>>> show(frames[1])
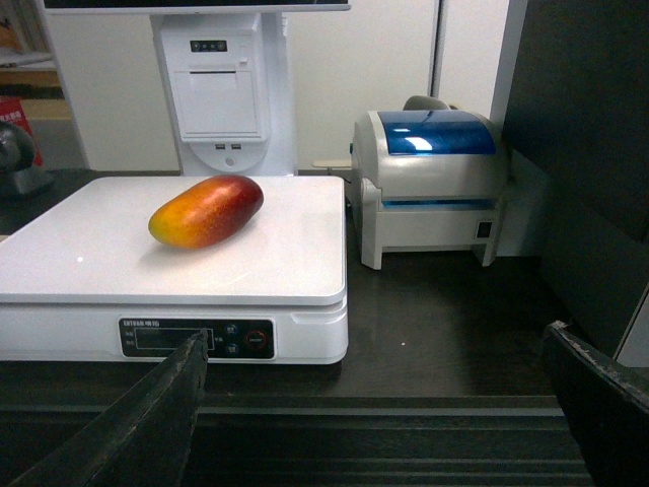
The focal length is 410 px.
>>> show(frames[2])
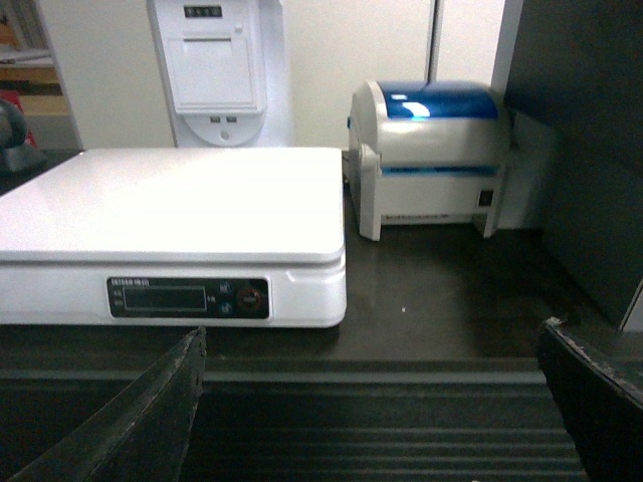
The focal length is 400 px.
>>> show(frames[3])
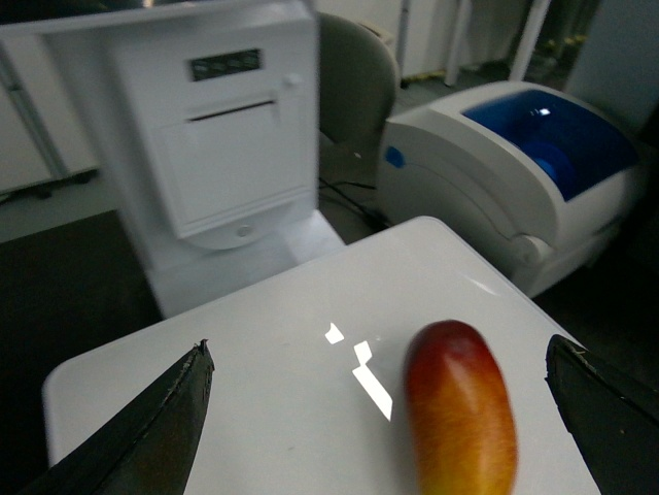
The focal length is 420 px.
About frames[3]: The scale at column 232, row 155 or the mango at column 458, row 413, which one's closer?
Looks like the mango.
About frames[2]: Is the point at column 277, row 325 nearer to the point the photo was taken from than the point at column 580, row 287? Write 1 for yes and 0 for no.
1
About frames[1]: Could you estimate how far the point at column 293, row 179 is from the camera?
Looks like 57.1 centimetres.
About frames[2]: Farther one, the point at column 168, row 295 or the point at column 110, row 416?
That's the point at column 168, row 295.
